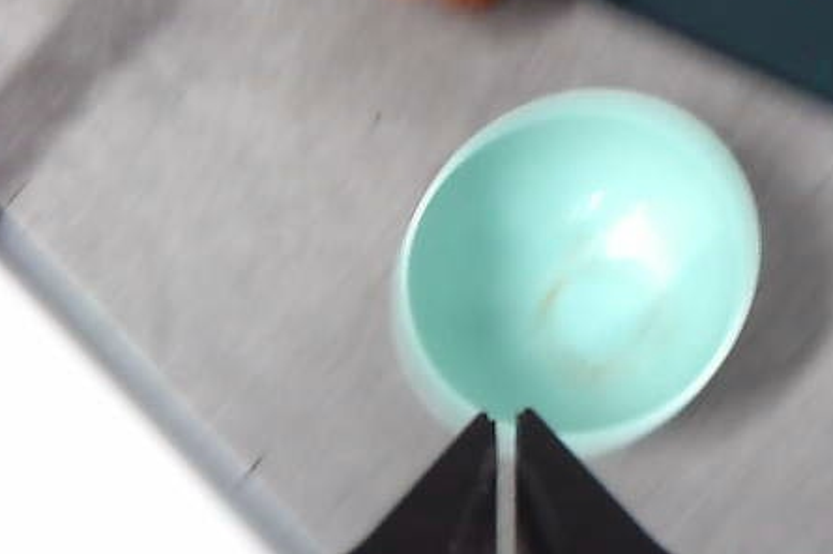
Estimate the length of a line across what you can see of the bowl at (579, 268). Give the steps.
True size ≈ 11.8 cm
Edges: (409, 229), (749, 305)
Size in the image = √((749 - 409)² + (305 - 229)²) = 348 px
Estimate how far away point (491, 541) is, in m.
0.107
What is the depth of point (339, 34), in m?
0.421
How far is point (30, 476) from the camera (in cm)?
38.2
